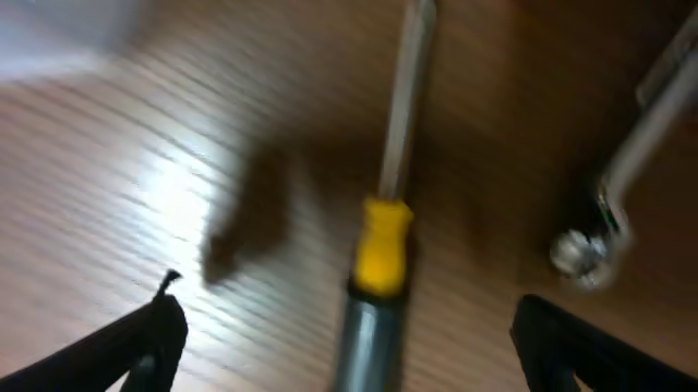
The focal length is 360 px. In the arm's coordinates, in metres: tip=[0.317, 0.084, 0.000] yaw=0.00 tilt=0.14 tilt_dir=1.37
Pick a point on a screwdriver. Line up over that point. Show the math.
Screwdriver: at (382, 245)
Where the gripper would land: (344, 319)
Error right in the image ≈ 0.010 m
Error up in the image ≈ 0.023 m
Image right, in the arm's axes = (cos(yaw), sin(yaw)) = (cos(0.00), sin(0.00)) = (1.000, 0.000)
Image up, in the arm's axes = (-sin(yaw), cos(yaw)) = (0.000, 1.000)
Move = error right * image right + error up * image up = 0.010 * (1.000, 0.000) + 0.023 * (0.000, 1.000) = (0.010, 0.023) m
Goal = tip + move = (0.317, 0.084) + (0.010, 0.023) = (0.327, 0.107) m
Distance to move = sqrt(0.010^2 + 0.023^2) = 0.025 m
Already lined up (within 0.02 m)? 0.025 >= 0.02, so no
